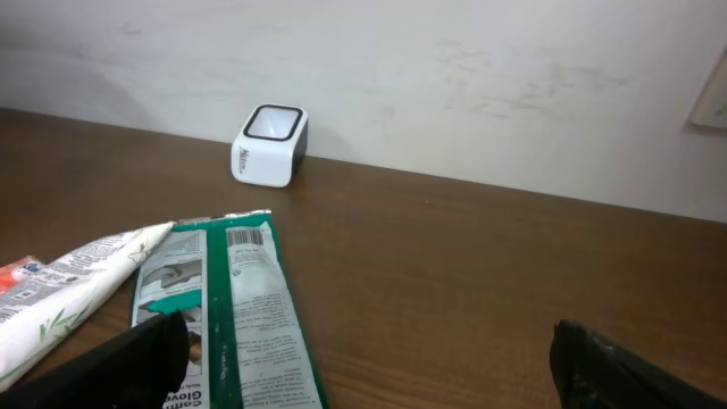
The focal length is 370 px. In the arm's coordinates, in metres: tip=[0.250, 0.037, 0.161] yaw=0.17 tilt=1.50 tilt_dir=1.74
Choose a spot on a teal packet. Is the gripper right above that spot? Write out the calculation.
Teal packet: pixel (210, 274)
Going straight down, the gripper lands: below the image
Offset right in the image: about -0.132 m
Offset up in the image: about 0.202 m
Image right, in the arm's axes = (cos(yaw), sin(yaw)) = (cos(0.17), sin(0.17)) = (0.986, 0.169)
Image up, in the arm's axes = (-sin(yaw), cos(yaw)) = (-0.169, 0.986)
Move = offset right * image right + offset up * image up = -0.132 * (0.986, 0.169) + 0.202 * (-0.169, 0.986) = (-0.164, 0.177) m
Goal = tip + move = (0.250, 0.037) + (-0.164, 0.177) = (0.086, 0.214) m
Distance to move = sqrt((-0.164)^2 + 0.177^2) = 0.241 m
Lined up (within 0.02 m)? 0.241 >= 0.02, so no
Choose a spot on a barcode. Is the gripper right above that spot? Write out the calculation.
Barcode: pixel (245, 236)
Going straight down, the gripper lands: below the image
Offset right in the image: about -0.118 m
Offset up in the image: about 0.267 m
Image right, in the arm's axes = (cos(yaw), sin(yaw)) = (cos(0.17), sin(0.17)) = (0.986, 0.169)
Image up, in the arm's axes = (-sin(yaw), cos(yaw)) = (-0.169, 0.986)
Move = offset right * image right + offset up * image up = -0.118 * (0.986, 0.169) + 0.267 * (-0.169, 0.986) = (-0.161, 0.243) m
Goal = tip + move = (0.250, 0.037) + (-0.161, 0.243) = (0.089, 0.280) m
Distance to move = sqrt((-0.161)^2 + 0.243^2) = 0.291 m
Lined up (within 0.02 m)? 0.291 >= 0.02, so no
